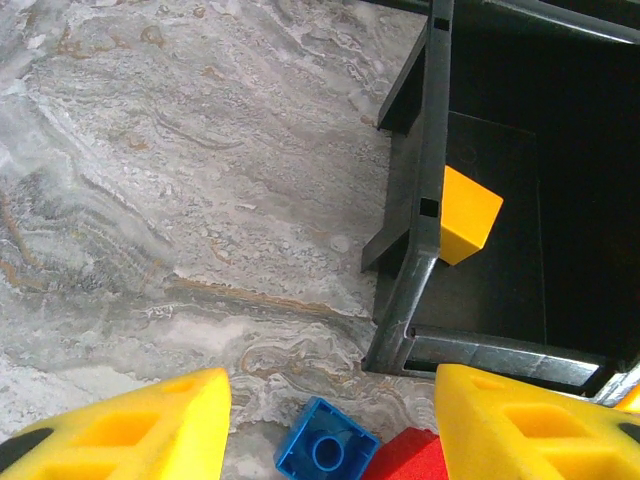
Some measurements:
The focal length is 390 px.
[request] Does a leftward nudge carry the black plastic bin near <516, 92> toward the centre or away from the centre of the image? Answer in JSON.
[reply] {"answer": "toward the centre"}
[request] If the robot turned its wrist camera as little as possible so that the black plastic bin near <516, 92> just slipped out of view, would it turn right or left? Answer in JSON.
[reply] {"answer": "left"}
